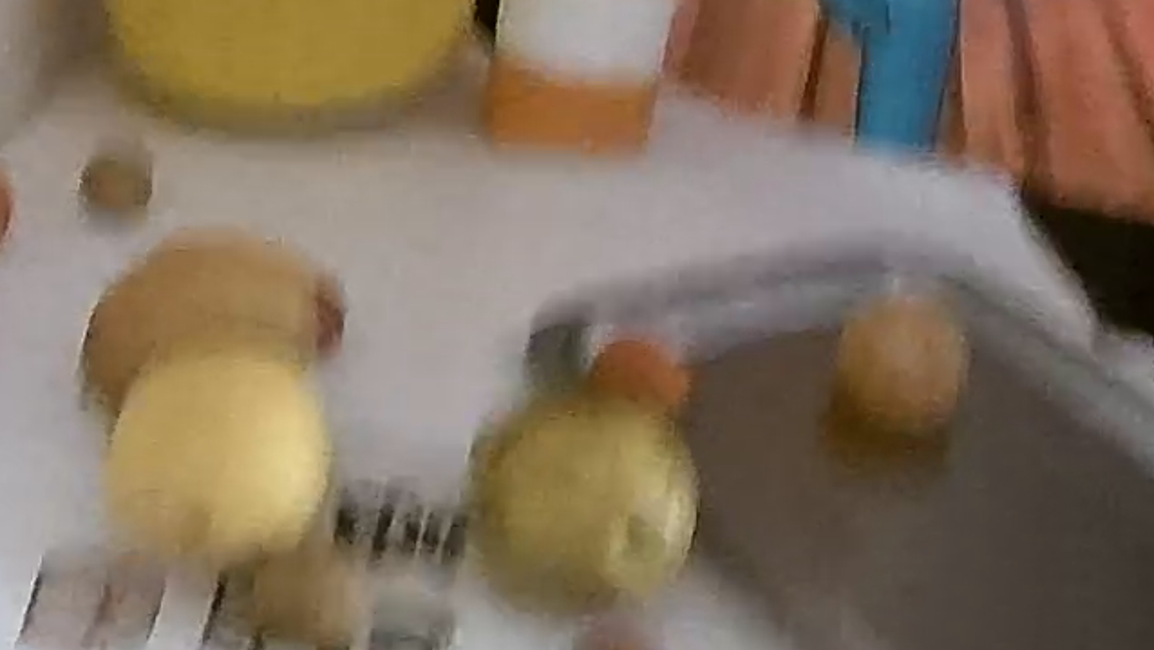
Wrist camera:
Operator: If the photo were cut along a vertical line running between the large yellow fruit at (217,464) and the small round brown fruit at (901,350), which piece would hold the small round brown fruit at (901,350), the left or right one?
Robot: right
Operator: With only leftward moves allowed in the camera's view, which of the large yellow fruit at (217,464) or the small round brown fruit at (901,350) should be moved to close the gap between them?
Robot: the small round brown fruit
